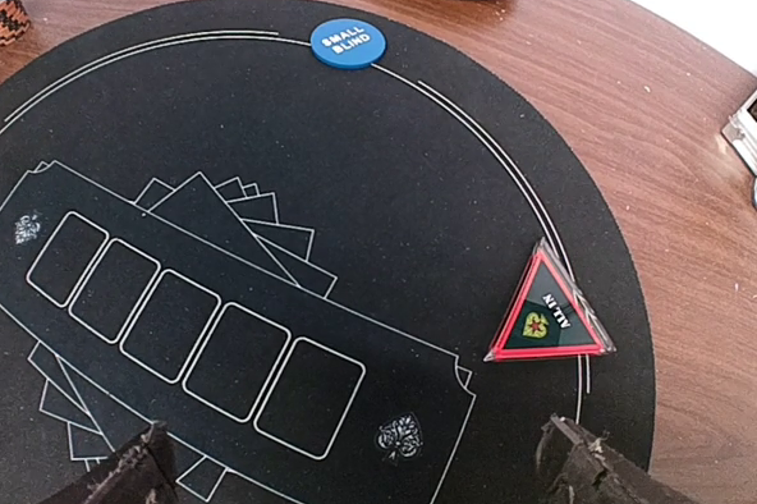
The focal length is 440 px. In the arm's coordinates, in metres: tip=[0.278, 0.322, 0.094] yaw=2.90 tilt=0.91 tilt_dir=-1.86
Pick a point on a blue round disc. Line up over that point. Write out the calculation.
Blue round disc: at (345, 44)
Where the gripper would land: (348, 448)
Gap right in the image ≈ -0.002 m
Gap up in the image ≈ 0.232 m
Image right, in the arm's axes = (cos(yaw), sin(yaw)) = (cos(2.90), sin(2.90)) = (-0.971, 0.239)
Image up, in the arm's axes = (-sin(yaw), cos(yaw)) = (-0.239, -0.971)
Move = gap right × image right + gap up × image up = -0.002 × (-0.971, 0.239) + 0.232 × (-0.239, -0.971) = (-0.054, -0.226) m
Target = tip + move = (0.278, 0.322) + (-0.054, -0.226) = (0.224, 0.096) m
Length of the move = √((-0.054)² + (-0.226)²) = 0.232 m
Lined up to begin with (within 0.02 m)? 0.232 ≥ 0.02, so no
